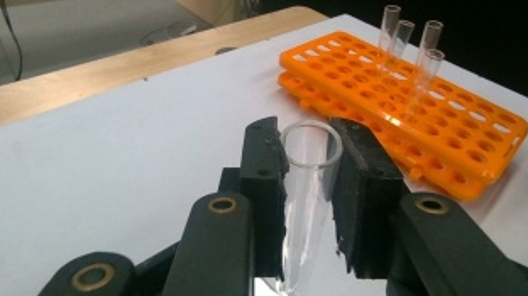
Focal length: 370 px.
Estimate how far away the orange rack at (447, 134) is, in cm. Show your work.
Actual size ≈ 23.8 cm
Edge pixels: (282, 57), (505, 166)
Size in pixels = √((505 - 282)² + (166 - 57)²) = 248 px
Distance = focal length · actual size / size in pixels = 370 · 23.8 / 248 = 35.5 cm
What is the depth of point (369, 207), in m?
0.081
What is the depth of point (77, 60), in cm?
161.6
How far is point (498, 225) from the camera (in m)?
0.322
